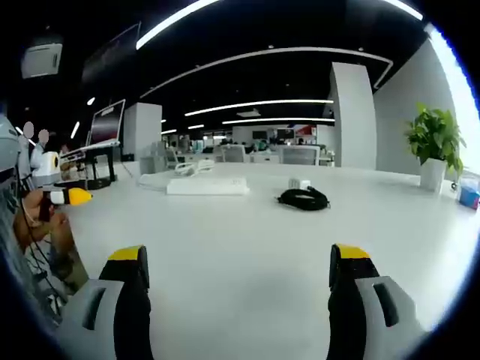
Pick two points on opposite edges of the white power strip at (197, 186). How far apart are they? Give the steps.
Physical span: about 20.7 cm
Endpoints: (167, 186), (247, 186)
Span in the image = 247 - 167 = 80 px
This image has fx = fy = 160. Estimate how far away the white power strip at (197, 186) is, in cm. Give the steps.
Distance from the camera = focal length * physical span / span in the image = 160 * 20.7 / 80 = 41.4 cm
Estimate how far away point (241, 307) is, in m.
0.091
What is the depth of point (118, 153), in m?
4.190
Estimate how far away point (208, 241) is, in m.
0.190
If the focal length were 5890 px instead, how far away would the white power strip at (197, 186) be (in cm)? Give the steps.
Distance from the camera = focal length * physical span / span in the image = 5890 * 20.7 / 80 = 1524.0 cm
